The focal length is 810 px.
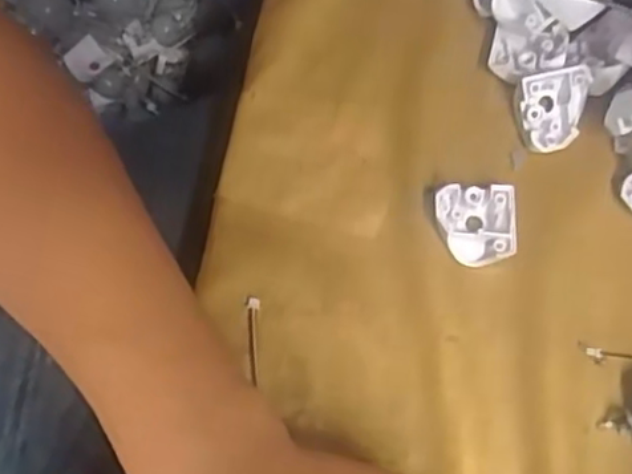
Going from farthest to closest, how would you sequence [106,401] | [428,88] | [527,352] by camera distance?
[428,88]
[527,352]
[106,401]

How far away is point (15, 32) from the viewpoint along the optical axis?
11.87 inches

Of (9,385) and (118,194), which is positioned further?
(9,385)

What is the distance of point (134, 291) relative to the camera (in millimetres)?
262

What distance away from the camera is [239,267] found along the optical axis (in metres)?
0.337

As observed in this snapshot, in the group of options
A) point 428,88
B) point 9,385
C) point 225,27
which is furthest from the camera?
point 225,27

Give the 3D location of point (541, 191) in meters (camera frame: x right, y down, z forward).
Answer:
(0.094, -0.019, 0.339)

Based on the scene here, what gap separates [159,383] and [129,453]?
24 mm

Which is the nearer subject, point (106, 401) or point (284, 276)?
point (106, 401)

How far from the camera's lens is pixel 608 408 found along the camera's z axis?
311mm

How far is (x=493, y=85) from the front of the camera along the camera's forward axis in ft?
1.161

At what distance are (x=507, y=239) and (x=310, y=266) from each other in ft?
0.266

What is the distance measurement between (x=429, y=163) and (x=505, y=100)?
45 millimetres

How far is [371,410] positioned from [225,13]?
424 millimetres

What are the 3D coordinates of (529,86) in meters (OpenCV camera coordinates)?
(0.087, -0.061, 0.333)

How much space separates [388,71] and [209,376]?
17.4 cm

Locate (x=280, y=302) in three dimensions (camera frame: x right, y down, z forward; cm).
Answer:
(-1.4, 2.7, 33.1)

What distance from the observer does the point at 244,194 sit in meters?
0.348

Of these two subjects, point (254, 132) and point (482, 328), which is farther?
point (254, 132)

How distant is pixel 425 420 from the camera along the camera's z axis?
0.314 metres

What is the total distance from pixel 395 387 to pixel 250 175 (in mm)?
109

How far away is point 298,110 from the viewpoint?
35.7cm

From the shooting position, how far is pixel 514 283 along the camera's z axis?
0.330 metres
